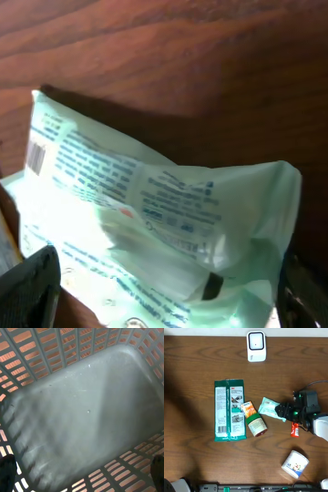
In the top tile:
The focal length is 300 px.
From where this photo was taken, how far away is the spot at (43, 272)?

around 9cm

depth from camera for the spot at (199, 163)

around 11cm

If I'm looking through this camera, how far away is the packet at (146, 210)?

around 10cm

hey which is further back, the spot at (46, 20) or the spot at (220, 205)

the spot at (46, 20)

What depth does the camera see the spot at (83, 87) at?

around 14cm

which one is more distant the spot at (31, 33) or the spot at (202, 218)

the spot at (31, 33)

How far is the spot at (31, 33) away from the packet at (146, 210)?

around 11cm

